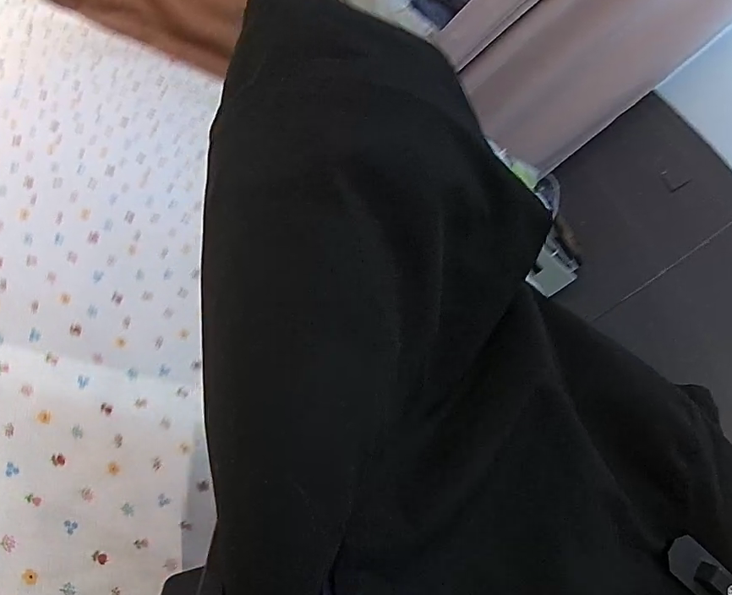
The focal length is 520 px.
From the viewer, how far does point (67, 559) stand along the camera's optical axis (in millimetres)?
202

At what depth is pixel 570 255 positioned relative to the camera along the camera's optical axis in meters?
1.709

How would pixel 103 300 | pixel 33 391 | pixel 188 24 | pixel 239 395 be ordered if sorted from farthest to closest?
pixel 188 24
pixel 103 300
pixel 33 391
pixel 239 395

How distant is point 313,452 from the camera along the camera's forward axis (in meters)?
0.092

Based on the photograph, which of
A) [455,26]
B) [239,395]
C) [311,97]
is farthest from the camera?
[455,26]

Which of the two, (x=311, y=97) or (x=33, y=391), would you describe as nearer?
(x=311, y=97)

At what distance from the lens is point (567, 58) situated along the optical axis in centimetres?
151.3

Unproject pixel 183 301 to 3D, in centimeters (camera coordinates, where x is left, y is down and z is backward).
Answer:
(13.9, 0.0, -37.9)

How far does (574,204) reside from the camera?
1.851 m

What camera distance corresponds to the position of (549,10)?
4.465ft

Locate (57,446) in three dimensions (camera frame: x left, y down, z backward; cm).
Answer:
(16.7, 7.7, -23.7)

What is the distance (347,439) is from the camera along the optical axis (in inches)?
3.78

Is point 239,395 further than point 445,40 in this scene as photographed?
No

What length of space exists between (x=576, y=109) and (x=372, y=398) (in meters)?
1.900

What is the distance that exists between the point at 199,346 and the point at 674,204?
177.5 cm

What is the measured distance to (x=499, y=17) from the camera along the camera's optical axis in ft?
4.381

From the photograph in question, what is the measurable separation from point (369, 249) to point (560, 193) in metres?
1.988

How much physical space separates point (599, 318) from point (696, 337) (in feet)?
1.169

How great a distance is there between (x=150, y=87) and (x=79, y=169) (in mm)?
207

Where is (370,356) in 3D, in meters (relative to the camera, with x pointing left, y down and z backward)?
(-0.001, 0.012, -0.103)

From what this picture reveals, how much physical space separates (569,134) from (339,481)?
1.962 metres

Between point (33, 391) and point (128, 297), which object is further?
point (128, 297)

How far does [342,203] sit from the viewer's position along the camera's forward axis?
0.352 feet
